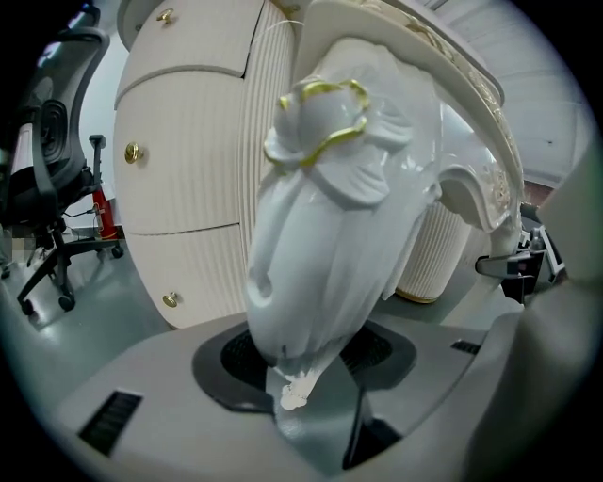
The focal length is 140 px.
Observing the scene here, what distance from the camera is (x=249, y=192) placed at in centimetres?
21.4

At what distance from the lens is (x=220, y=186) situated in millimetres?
182

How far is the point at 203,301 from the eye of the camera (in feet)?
0.84

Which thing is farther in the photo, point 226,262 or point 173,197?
point 226,262

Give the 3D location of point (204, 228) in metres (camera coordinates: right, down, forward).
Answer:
(-0.148, -0.017, 0.191)

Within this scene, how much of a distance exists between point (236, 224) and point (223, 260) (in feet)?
0.23

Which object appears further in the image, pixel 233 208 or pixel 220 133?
pixel 233 208

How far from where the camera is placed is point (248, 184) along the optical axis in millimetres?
208

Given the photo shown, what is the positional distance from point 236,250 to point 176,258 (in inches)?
4.01

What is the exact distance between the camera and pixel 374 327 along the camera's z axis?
7.1cm

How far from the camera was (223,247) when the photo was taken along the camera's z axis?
223 millimetres

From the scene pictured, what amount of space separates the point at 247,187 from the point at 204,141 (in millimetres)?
91

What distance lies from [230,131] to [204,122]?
0.04 meters

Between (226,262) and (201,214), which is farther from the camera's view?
(226,262)

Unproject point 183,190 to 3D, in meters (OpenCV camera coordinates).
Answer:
(-0.162, -0.066, 0.154)

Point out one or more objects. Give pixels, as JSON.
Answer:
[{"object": "glossy white leg", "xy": [329, 216]}]

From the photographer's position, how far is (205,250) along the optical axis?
0.21 meters

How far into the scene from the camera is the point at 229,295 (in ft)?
0.90
